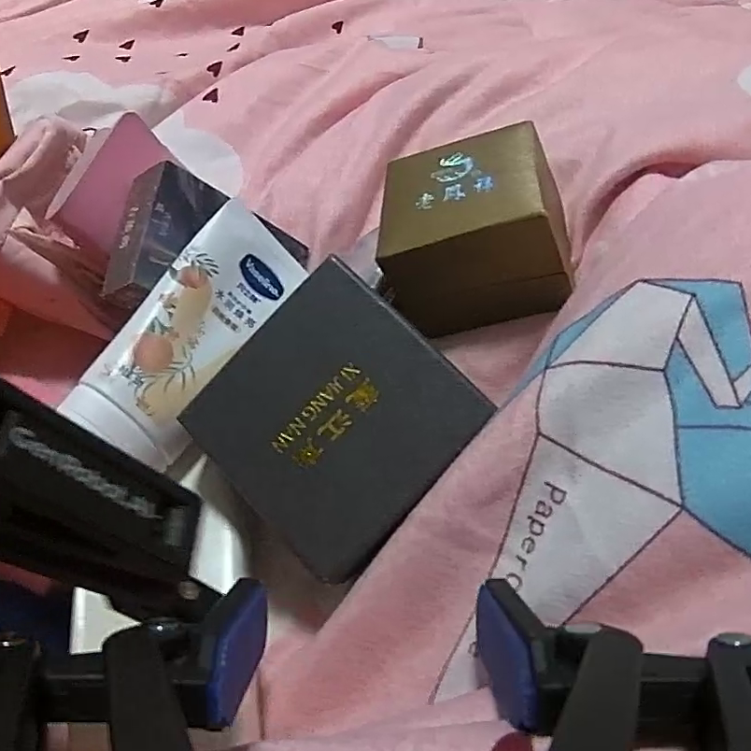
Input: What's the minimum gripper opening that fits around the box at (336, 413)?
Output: 0.070 m
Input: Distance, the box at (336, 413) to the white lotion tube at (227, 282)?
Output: 0.071 m
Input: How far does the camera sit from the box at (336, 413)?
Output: 0.207 m
